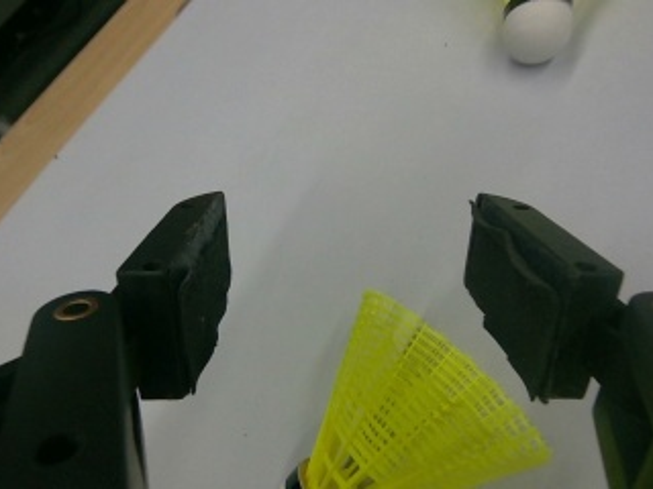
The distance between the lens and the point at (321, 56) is 25 cm.
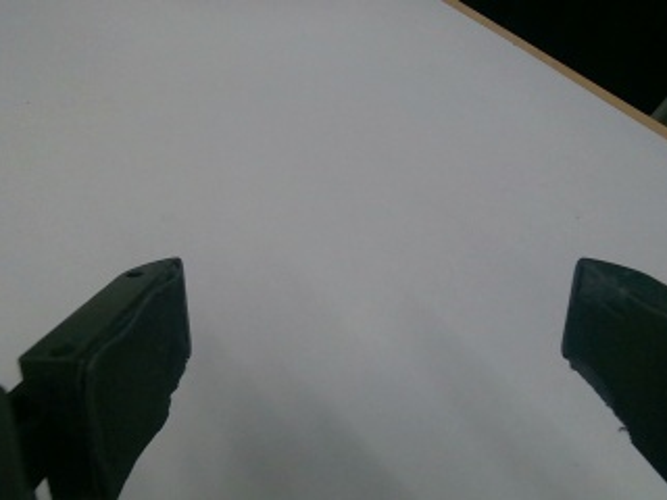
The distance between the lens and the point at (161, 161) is 18 cm.
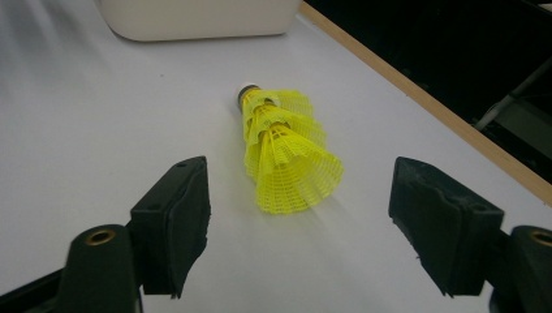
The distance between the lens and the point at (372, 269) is 20 cm.
